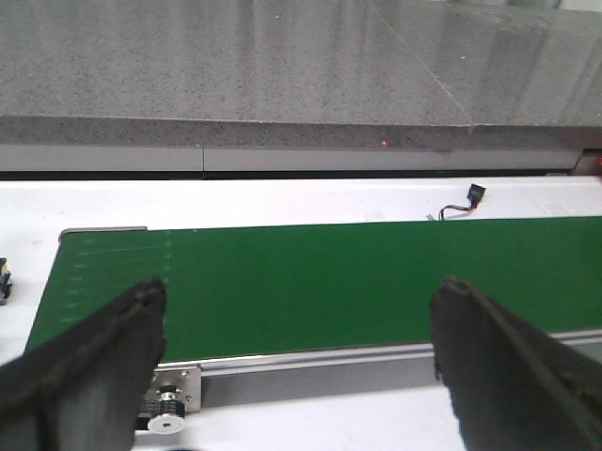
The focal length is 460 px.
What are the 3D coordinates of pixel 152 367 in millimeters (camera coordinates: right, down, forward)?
(-34, 38, 107)

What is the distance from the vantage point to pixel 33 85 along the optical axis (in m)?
0.60

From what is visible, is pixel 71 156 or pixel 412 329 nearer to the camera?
pixel 412 329

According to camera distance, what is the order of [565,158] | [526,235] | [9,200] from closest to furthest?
1. [526,235]
2. [9,200]
3. [565,158]

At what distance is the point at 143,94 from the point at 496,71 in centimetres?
59.5

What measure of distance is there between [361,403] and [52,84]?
545mm

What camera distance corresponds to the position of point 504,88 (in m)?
0.76

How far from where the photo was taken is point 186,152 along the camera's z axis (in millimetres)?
621

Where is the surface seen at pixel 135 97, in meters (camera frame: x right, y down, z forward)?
(-0.217, -0.141, 0.608)

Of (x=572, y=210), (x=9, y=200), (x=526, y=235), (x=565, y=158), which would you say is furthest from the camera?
(x=565, y=158)

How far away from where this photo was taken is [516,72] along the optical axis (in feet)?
2.71

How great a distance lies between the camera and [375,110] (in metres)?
0.65

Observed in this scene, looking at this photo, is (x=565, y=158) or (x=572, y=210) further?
(x=565, y=158)

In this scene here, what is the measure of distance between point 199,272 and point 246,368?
0.10 meters

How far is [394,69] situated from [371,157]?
195 mm

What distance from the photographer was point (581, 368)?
7.2cm

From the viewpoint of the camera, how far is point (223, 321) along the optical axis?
1.262 feet

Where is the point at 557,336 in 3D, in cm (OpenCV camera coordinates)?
(22.9, 11.9, 41.7)

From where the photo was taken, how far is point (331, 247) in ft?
1.52

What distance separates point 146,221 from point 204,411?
0.25 meters

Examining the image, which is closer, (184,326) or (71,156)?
(184,326)

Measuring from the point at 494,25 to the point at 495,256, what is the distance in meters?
0.78

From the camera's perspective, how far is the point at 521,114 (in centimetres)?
69.1
